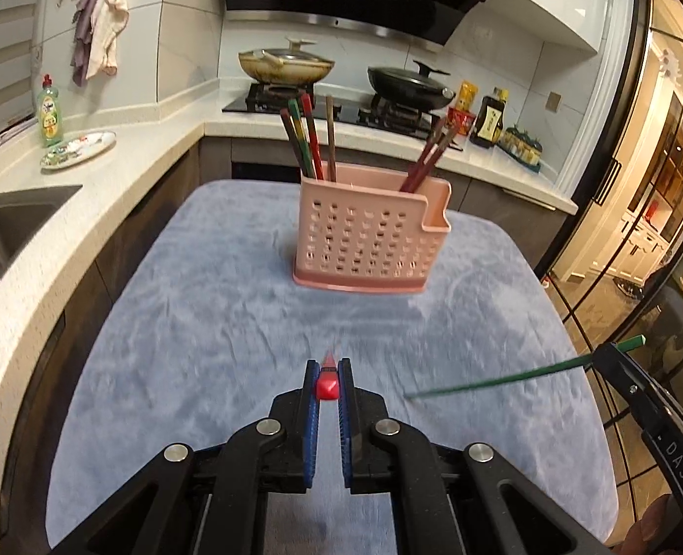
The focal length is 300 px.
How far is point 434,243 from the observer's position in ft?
1.18

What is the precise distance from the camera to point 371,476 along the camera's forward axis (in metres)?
0.06

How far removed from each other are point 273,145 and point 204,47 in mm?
577

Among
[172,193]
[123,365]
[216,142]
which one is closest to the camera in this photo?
[123,365]

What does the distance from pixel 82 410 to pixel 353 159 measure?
0.80 meters

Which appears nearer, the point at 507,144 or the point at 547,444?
the point at 547,444

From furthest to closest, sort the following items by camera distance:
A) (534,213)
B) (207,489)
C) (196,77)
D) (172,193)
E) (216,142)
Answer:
(534,213), (196,77), (216,142), (172,193), (207,489)

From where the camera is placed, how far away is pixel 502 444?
26.0cm

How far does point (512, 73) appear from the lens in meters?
1.04

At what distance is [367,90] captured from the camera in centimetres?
113.2

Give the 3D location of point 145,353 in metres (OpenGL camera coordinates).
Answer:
(-0.209, -0.080, -0.268)

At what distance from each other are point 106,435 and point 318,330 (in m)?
0.26

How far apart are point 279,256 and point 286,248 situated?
0.02m

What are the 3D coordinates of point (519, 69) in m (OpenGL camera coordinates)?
(0.878, 1.018, -1.019)

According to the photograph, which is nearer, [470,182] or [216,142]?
[216,142]

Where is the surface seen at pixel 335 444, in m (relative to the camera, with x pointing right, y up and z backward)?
(-0.004, -0.151, -0.245)

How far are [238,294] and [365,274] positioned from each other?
16.0cm

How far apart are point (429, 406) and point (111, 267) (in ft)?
1.60

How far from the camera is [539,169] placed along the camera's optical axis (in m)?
1.06

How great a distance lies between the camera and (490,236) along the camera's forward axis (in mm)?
587

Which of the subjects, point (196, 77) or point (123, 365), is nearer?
point (123, 365)

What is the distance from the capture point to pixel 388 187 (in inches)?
14.30

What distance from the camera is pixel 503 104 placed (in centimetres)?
92.2
